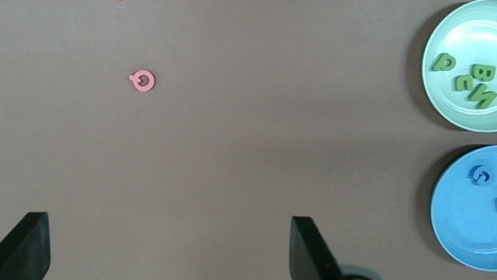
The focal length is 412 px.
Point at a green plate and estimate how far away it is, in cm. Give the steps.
Location: (490, 28)
Endpoints: (476, 0), (476, 132)
Span in pixels = 132 - 0 = 132 px
Real span ≈ 19.5 cm
Distance from the camera = focal length * real span / span in pixels = 412 * 19.5 / 132 = 60.9 cm
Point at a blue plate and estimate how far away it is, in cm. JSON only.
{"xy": [468, 231], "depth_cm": 63.9}
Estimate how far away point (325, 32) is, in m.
0.62
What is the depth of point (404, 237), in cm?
65.0
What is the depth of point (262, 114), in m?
0.64
